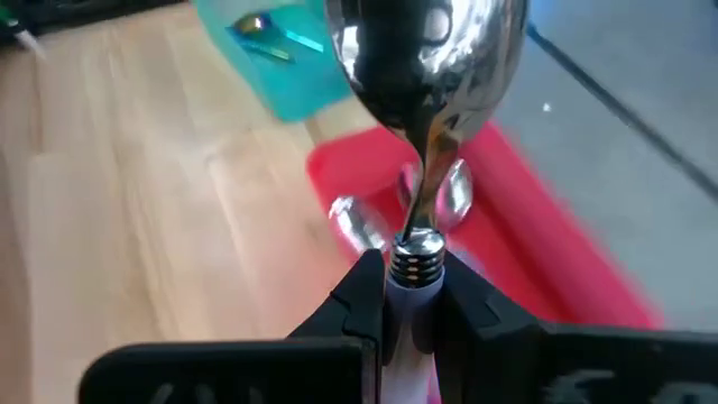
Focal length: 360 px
Please report the distance between the lens and the lavender-handled spoon at [432, 67].
A. 6.4 centimeters
B. 52.5 centimeters
C. 26.0 centimeters
D. 12.9 centimeters
A

In this image, is the lavender handle at [406, 320] over 6 centimeters away from the camera?
A. No
B. Yes
B

Work out how far the point at [125, 236] is from the camera's viewpoint.
A. 26.6 centimeters
B. 10.3 centimeters
C. 16.6 centimeters
D. 42.8 centimeters
A

